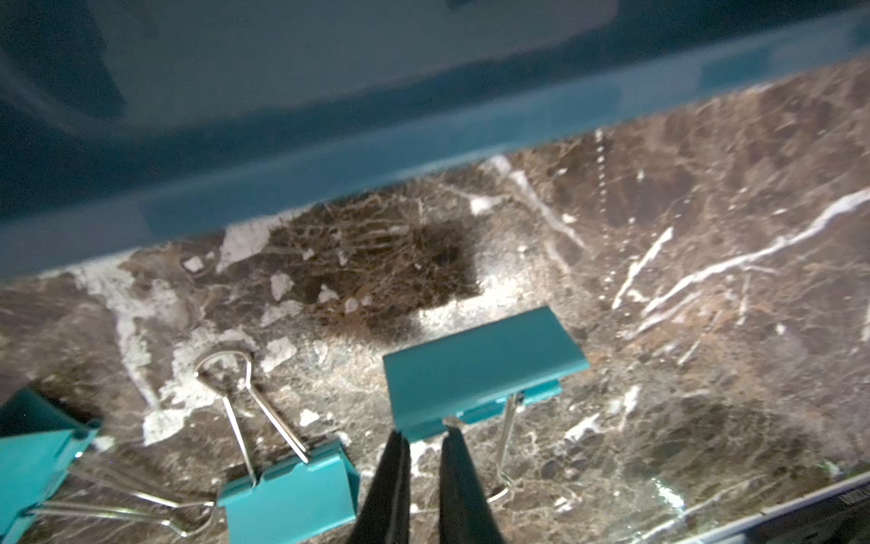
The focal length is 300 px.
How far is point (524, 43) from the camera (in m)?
0.089
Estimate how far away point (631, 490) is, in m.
0.181
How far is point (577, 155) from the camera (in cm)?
10.7
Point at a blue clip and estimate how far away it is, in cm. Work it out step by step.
Pixel: (457, 376)
Endpoints: (390, 401), (575, 344)
Size in the image = √((575 - 390)² + (401 - 344)²) = 194 px
Physical size ≈ 5.7 cm
Depth = focal length · physical size / size in the image = 300 · 5.7 / 194 = 8.8 cm
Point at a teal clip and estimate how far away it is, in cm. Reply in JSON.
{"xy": [282, 507], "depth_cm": 12.2}
